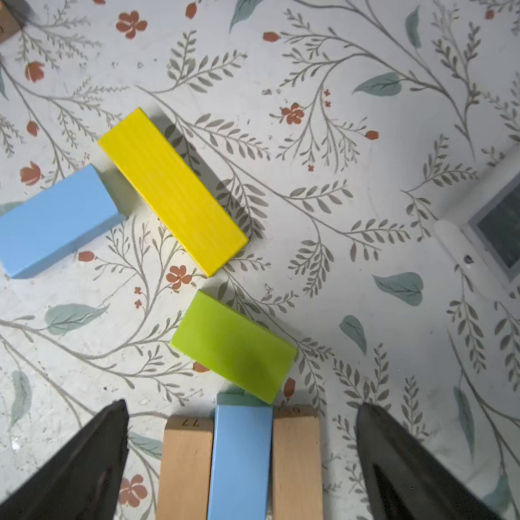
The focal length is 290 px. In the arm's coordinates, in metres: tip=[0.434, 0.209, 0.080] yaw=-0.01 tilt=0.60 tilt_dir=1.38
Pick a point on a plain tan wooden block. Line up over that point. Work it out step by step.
Plain tan wooden block: pixel (188, 432)
Where the gripper would land: (235, 374)
Offset right in the image ≈ -0.024 m
Offset up in the image ≈ -0.026 m
Image right, in the arm's axes = (cos(yaw), sin(yaw)) = (cos(-0.01), sin(-0.01)) = (1.000, -0.010)
Image up, in the arm's axes = (-sin(yaw), cos(yaw)) = (0.010, 1.000)
Move = offset right · image right + offset up · image up = -0.024 · (1.000, -0.010) + (-0.026) · (0.010, 1.000) = (-0.024, -0.026) m
Target = tip + move = (0.434, 0.209) + (-0.024, -0.026) = (0.410, 0.183) m
Distance to move = √((-0.024)² + (-0.026)²) = 0.035 m
Lined up before moving (within 0.02 m)? 0.035 ≥ 0.02, so no
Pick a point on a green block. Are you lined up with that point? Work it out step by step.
Green block: pixel (217, 336)
Where the gripper would land: (235, 374)
Offset right in the image ≈ -0.010 m
Offset up in the image ≈ 0.018 m
Image right, in the arm's axes = (cos(yaw), sin(yaw)) = (cos(-0.01), sin(-0.01)) = (1.000, -0.010)
Image up, in the arm's axes = (-sin(yaw), cos(yaw)) = (0.010, 1.000)
Move = offset right · image right + offset up · image up = -0.010 · (1.000, -0.010) + 0.018 · (0.010, 1.000) = (-0.010, 0.018) m
Target = tip + move = (0.434, 0.209) + (-0.010, 0.018) = (0.424, 0.227) m
Distance to move = √((-0.010)² + 0.018²) = 0.021 m
Lined up (within 0.02 m)? 0.021 ≥ 0.02, so no
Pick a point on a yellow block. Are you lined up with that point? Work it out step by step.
Yellow block: pixel (136, 147)
Where the gripper would land: (235, 374)
Offset right in the image ≈ -0.054 m
Offset up in the image ≈ 0.109 m
Image right, in the arm's axes = (cos(yaw), sin(yaw)) = (cos(-0.01), sin(-0.01)) = (1.000, -0.010)
Image up, in the arm's axes = (-sin(yaw), cos(yaw)) = (0.010, 1.000)
Move = offset right · image right + offset up · image up = -0.054 · (1.000, -0.010) + 0.109 · (0.010, 1.000) = (-0.053, 0.110) m
Target = tip + move = (0.434, 0.209) + (-0.053, 0.110) = (0.381, 0.319) m
Distance to move = √((-0.053)² + 0.110²) = 0.122 m
Lined up (within 0.02 m)? 0.122 ≥ 0.02, so no
